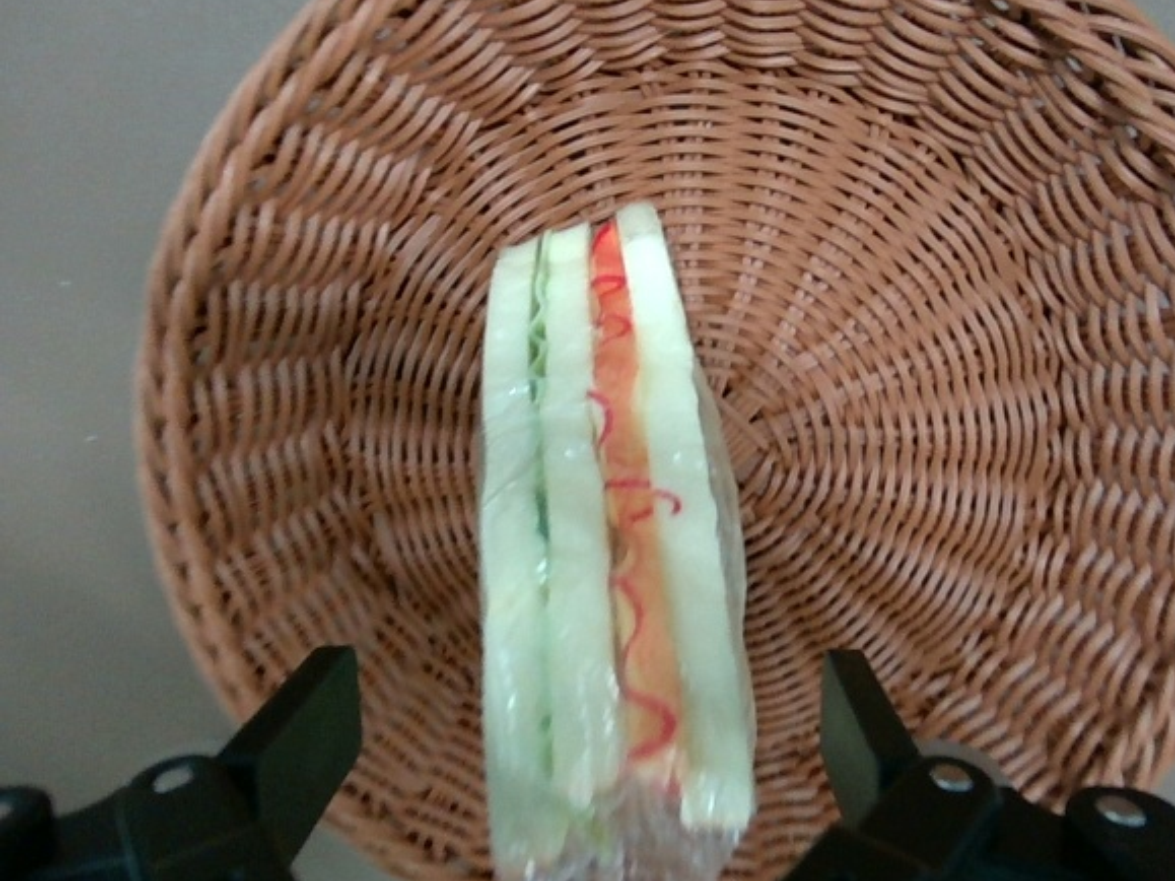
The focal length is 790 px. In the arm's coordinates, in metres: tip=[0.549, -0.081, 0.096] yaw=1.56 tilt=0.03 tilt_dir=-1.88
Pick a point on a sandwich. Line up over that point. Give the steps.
Sandwich: at (609, 561)
Where the gripper would land: (596, 660)
Gap right in the image ≈ 0.004 m
Gap up in the image ≈ 0.024 m
Image right, in the arm's axes = (cos(yaw), sin(yaw)) = (cos(1.56), sin(1.56)) = (0.011, 1.000)
Image up, in the arm's axes = (-sin(yaw), cos(yaw)) = (-1.000, 0.011)
Move = gap right × image right + gap up × image up = 0.004 × (0.011, 1.000) + 0.024 × (-1.000, 0.011) = (-0.024, 0.004) m
New position = tip + move = (0.549, -0.081) + (-0.024, 0.004) = (0.525, -0.077) m
Length of the move = √((-0.024)² + 0.004²) = 0.024 m
Lined up before the move (within 0.02 m)? 0.024 ≥ 0.02, so no
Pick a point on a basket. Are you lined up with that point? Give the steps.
Basket: at (975, 317)
Where the gripper would land: (596, 660)
Gap right in the image ≈ 0.104 m
Gap up in the image ≈ 0.067 m
Image right, in the arm's axes = (cos(yaw), sin(yaw)) = (cos(1.56), sin(1.56)) = (0.011, 1.000)
Image up, in the arm's axes = (-sin(yaw), cos(yaw)) = (-1.000, 0.011)
Move = gap right × image right + gap up × image up = 0.104 × (0.011, 1.000) + 0.067 × (-1.000, 0.011) = (-0.066, 0.105) m
New position = tip + move = (0.549, -0.081) + (-0.066, 0.105) = (0.483, 0.024) m
Length of the move = √((-0.066)² + 0.105²) = 0.124 m
Lined up (within 0.02 m)? 0.124 ≥ 0.02, so no
